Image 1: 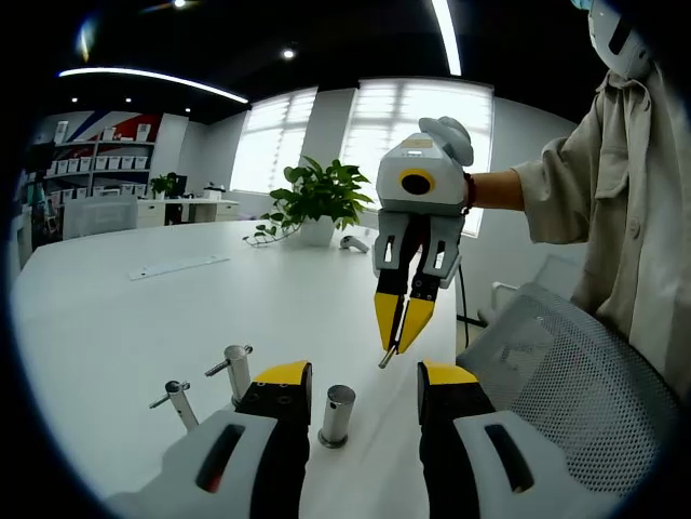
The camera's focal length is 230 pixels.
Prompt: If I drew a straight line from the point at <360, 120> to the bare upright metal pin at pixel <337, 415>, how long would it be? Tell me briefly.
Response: My estimate is 3.026 meters.

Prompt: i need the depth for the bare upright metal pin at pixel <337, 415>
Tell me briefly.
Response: It's 0.134 meters away.

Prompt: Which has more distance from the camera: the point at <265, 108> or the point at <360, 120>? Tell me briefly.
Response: The point at <265, 108> is further away.

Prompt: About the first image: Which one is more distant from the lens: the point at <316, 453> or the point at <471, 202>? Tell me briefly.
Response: Farther: the point at <471, 202>

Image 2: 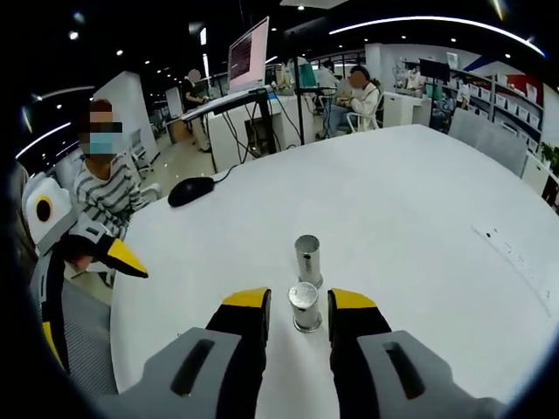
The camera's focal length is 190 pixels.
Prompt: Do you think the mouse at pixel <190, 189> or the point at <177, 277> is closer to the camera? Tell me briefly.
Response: It's the point at <177, 277>.

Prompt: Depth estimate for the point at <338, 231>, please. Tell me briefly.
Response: Close to 0.233 meters.

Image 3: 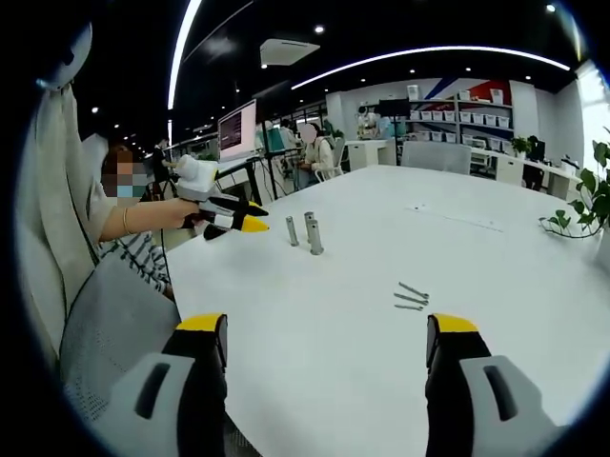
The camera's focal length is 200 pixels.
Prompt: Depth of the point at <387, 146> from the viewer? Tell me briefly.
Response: Its depth is about 3.697 meters.

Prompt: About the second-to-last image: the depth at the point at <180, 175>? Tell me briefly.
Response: That's 2.350 meters.

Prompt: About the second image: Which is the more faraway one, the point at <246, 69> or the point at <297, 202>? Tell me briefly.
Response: The point at <246, 69>, it's more distant.

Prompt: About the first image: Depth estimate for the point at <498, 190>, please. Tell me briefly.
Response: I'd estimate 0.240 meters.

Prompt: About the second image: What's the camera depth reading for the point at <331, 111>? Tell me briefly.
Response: I'd say 1.760 meters.

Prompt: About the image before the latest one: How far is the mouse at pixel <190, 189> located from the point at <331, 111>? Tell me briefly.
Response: It comes to 1.871 meters.

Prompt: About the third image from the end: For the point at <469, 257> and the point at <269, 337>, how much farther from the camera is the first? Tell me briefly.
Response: The point at <469, 257> sits 1.887 meters further back.

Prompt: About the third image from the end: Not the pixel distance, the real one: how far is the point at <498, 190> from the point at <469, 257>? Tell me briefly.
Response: Estimated: 2.150 meters.

